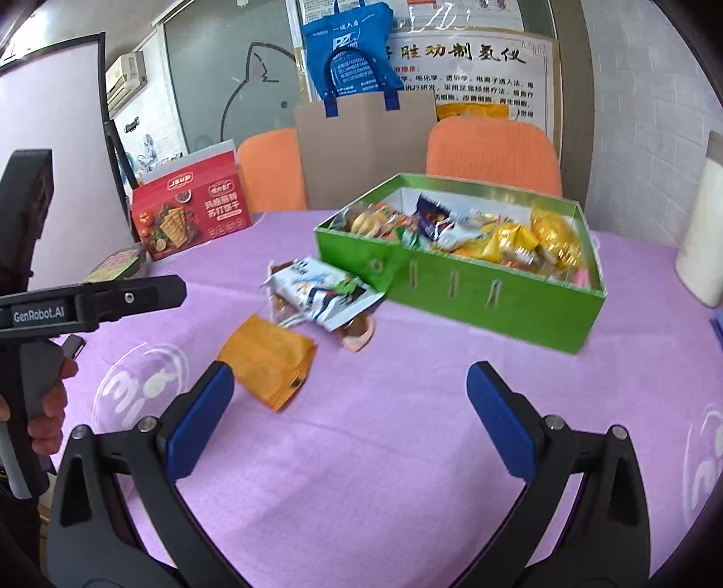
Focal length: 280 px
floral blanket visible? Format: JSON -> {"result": false}
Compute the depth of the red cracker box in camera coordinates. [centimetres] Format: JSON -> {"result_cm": 42.6}
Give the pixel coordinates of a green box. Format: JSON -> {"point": [475, 294]}
